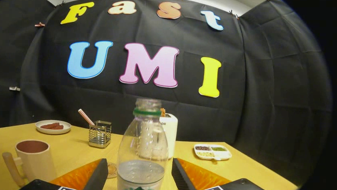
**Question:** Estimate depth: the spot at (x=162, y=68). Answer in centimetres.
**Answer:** 75.7 cm

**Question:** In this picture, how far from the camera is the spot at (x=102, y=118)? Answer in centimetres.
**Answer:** 67.5 cm

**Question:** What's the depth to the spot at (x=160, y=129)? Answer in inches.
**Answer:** 5.7 in

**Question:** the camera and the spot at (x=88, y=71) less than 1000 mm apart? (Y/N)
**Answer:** Y

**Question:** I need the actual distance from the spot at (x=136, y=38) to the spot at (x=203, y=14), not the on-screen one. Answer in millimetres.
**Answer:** 653 mm

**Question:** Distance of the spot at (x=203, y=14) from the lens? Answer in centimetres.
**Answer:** 89.7 cm

